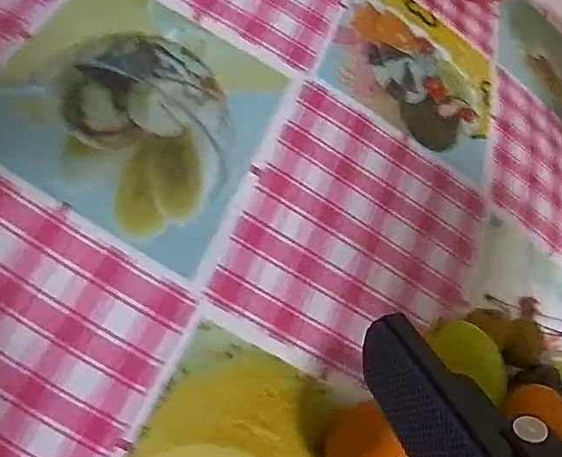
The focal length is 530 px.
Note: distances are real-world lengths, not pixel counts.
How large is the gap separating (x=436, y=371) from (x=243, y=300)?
0.404 feet

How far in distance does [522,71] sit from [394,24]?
0.137 meters

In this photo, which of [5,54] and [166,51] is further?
[166,51]

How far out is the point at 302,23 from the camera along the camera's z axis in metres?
0.272

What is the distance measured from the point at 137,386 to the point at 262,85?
14.9 cm

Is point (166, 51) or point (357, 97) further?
point (357, 97)

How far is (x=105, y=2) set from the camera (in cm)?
22.7

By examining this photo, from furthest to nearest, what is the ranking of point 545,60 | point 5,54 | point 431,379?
point 545,60 → point 5,54 → point 431,379

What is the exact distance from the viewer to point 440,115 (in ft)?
0.968

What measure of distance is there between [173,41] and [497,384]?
0.708 feet

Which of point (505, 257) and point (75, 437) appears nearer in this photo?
point (75, 437)

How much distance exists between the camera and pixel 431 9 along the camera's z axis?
1.111ft

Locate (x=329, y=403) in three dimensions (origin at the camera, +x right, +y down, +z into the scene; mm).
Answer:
(23, 72, 214)

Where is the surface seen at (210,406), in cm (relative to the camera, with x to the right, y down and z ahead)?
(-2.4, 6.7, 19.2)

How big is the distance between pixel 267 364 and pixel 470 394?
0.125 meters

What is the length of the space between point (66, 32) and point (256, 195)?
0.113m

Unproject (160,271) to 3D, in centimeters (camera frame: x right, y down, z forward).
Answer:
(-4.6, 1.7, 19.9)

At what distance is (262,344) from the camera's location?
8.19 inches

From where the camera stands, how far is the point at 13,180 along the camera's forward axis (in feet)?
0.599

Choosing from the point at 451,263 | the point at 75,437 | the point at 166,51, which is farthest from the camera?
the point at 451,263

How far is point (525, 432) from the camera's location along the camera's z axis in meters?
0.080

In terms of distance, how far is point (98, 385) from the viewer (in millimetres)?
176

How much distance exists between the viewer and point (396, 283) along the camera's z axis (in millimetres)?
248
